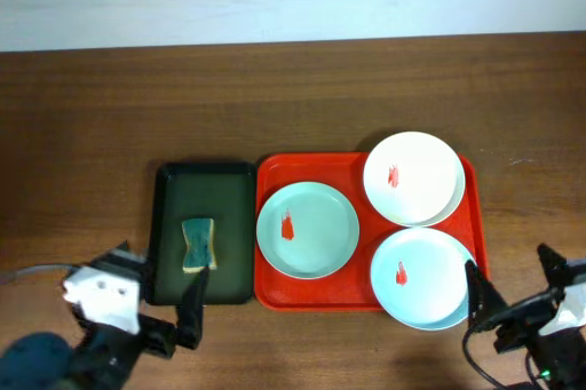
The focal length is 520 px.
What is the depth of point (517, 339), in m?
0.547
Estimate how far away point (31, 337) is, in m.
0.417
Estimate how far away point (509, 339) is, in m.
0.540
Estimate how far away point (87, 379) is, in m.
0.437
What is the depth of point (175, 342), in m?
0.541
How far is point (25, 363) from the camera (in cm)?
40.3
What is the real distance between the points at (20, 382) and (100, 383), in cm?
8.8
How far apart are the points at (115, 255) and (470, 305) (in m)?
0.400
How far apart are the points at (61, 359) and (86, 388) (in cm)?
4.5
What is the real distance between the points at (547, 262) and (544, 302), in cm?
9.2
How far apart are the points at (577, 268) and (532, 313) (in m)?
0.094
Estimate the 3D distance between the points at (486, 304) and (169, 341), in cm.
32.4
